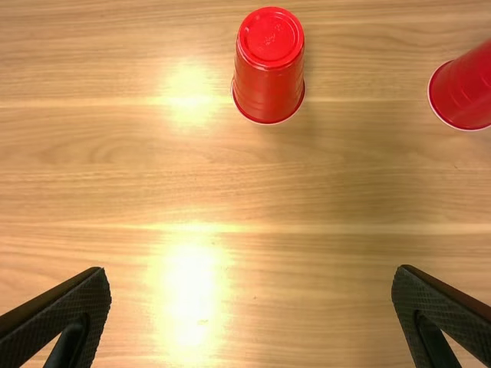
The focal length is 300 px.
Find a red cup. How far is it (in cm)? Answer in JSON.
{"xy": [268, 87], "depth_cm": 30.6}
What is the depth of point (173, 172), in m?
0.381
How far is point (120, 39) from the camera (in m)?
0.406
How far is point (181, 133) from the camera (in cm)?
38.7
